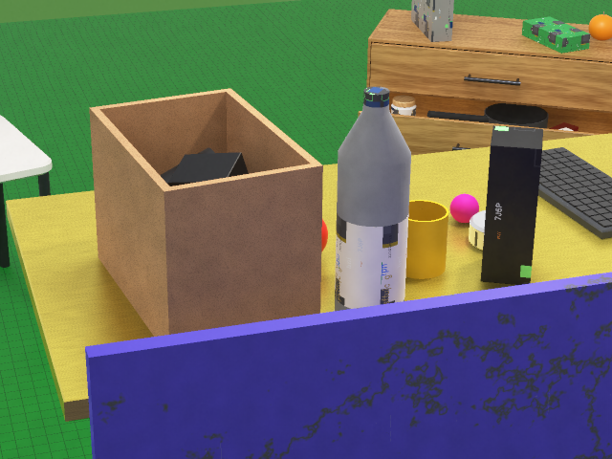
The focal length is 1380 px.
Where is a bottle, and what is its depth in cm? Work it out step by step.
Pixel: (372, 208)
Edges: (336, 197), (408, 199)
Span in the image = sqrt((408 - 336)^2 + (199 - 197)^2) = 72 px
Real span: about 8.6 cm
Depth = focal length * real span / span in the image = 1380 * 8.6 / 72 = 164.8 cm
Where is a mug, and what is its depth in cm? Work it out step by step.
Pixel: (426, 239)
Edges: (425, 279), (429, 200)
Span in the image = sqrt((429 - 425)^2 + (279 - 200)^2) = 79 px
Real span: about 11.0 cm
Depth = focal length * real span / span in the image = 1380 * 11.0 / 79 = 192.2 cm
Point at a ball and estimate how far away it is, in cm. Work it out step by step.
Pixel: (464, 207)
Edges: (454, 218), (473, 198)
Span in the image = sqrt((473 - 454)^2 + (218 - 198)^2) = 28 px
Real span: about 4.0 cm
Depth = focal length * real span / span in the image = 1380 * 4.0 / 28 = 197.1 cm
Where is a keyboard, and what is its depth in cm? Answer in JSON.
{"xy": [577, 190], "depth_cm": 210.2}
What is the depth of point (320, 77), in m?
5.519
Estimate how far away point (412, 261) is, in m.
1.859
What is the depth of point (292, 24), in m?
6.178
